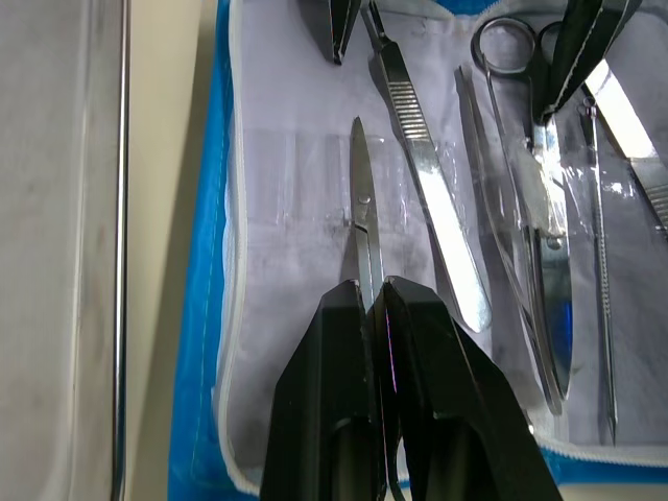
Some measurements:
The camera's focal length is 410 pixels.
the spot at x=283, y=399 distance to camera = 6.3 cm.
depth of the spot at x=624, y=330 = 12.2 cm.
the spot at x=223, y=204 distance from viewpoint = 12.4 cm.
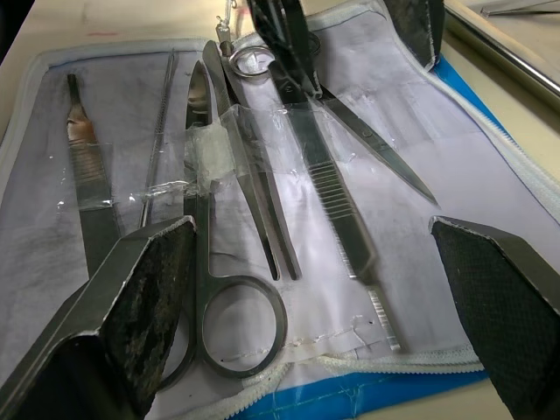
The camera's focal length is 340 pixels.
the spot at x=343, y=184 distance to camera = 11.5 cm.
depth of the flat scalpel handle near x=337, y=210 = 10.9 cm.
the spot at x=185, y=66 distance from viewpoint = 15.4 cm.
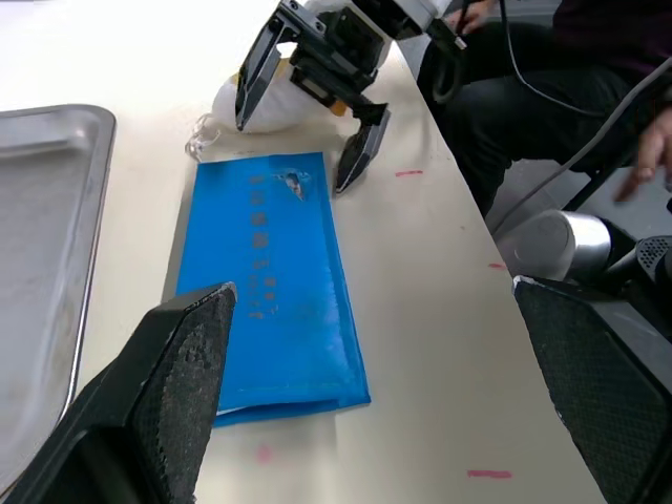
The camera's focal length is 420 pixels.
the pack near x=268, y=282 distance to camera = 20.3 cm.
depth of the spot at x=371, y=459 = 16.4 cm.
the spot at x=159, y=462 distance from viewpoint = 6.1 cm.
